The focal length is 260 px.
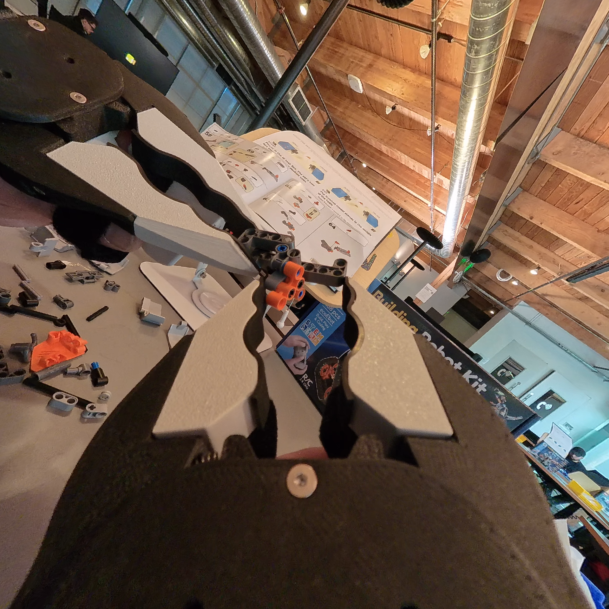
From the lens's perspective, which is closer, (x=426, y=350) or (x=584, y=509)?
(x=426, y=350)

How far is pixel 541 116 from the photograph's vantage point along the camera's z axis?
7.186 feet

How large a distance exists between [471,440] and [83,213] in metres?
0.181

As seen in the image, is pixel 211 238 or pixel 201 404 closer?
pixel 201 404

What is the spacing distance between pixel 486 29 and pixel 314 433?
8.428 ft

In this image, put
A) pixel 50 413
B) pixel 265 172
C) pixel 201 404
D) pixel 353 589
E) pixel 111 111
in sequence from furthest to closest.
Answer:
pixel 265 172 → pixel 50 413 → pixel 111 111 → pixel 201 404 → pixel 353 589

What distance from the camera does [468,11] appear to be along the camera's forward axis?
6.817 ft

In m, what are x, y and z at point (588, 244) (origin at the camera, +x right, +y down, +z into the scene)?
(3.806, -0.806, 3.428)

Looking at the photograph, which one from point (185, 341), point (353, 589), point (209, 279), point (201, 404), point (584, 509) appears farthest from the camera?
point (584, 509)

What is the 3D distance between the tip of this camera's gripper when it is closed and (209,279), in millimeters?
424

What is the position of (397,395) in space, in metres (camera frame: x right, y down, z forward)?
(0.026, 0.025, 0.071)

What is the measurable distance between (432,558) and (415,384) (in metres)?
0.039

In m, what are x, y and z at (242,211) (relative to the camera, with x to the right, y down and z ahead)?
(-0.037, -0.055, 0.151)

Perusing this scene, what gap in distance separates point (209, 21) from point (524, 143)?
518.9cm

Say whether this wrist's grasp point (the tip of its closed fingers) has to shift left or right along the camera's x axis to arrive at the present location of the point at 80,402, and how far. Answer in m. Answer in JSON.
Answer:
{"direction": "left", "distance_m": 0.174}

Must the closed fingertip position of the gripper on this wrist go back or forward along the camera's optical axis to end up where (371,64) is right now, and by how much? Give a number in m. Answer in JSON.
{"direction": "forward", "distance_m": 3.468}

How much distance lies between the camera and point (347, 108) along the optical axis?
4724mm

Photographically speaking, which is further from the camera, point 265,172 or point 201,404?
point 265,172

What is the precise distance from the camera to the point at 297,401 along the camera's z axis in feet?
1.342

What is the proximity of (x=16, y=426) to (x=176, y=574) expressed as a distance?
0.702 ft

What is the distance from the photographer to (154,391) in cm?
7.1

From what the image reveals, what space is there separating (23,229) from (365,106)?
5.622m

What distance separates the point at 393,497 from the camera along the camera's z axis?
0.155ft

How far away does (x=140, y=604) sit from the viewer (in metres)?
0.036

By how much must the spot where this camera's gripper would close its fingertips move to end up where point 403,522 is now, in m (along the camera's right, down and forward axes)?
(0.017, 0.053, -0.108)

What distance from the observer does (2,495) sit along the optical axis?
141mm

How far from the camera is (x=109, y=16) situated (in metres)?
3.768
